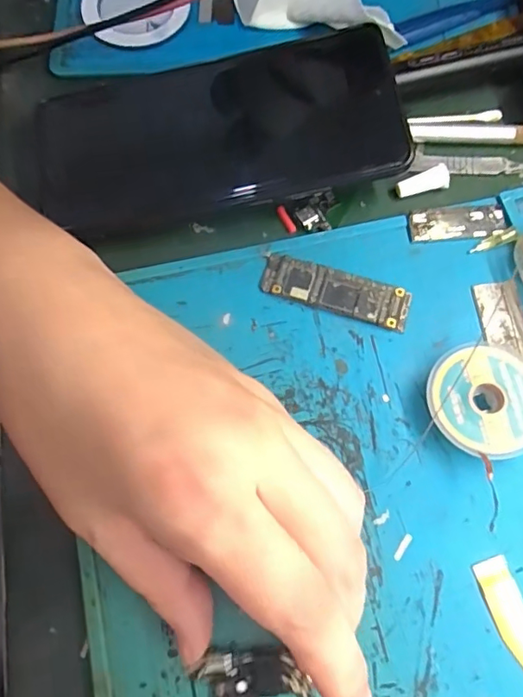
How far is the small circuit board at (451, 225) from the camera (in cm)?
23.9
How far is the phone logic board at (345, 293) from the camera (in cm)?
22.8
